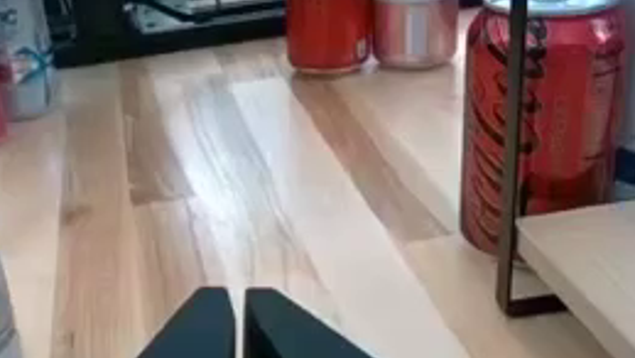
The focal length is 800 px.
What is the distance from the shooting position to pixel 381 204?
1.487 feet

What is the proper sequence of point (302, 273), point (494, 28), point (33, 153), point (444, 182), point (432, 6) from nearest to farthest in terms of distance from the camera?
1. point (494, 28)
2. point (302, 273)
3. point (444, 182)
4. point (33, 153)
5. point (432, 6)

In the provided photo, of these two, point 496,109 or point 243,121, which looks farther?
point 243,121

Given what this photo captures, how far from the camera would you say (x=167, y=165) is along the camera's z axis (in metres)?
0.511

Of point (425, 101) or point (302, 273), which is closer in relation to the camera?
point (302, 273)

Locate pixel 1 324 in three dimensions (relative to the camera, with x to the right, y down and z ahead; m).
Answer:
(-0.132, 0.061, 0.316)

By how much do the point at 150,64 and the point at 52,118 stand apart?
0.128 m

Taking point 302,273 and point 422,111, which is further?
point 422,111

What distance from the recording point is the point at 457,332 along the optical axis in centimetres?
35.2

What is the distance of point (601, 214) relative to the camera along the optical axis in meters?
0.351

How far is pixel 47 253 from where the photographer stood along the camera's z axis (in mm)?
418

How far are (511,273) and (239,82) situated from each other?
33.5 centimetres

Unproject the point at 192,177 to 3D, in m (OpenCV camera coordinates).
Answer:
(-0.079, -0.001, 0.494)

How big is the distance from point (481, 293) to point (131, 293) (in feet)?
0.535

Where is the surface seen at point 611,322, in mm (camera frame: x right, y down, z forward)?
(96, 48, 289)

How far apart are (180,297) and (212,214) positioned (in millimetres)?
83

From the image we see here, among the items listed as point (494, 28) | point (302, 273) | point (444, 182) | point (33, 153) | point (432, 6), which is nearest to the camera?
point (494, 28)

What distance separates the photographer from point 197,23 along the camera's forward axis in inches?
28.99

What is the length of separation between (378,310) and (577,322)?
0.265 feet

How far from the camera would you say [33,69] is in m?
0.582

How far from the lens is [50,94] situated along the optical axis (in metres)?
0.602

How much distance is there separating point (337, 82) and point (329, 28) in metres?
0.041

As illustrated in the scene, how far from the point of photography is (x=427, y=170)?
48.7cm
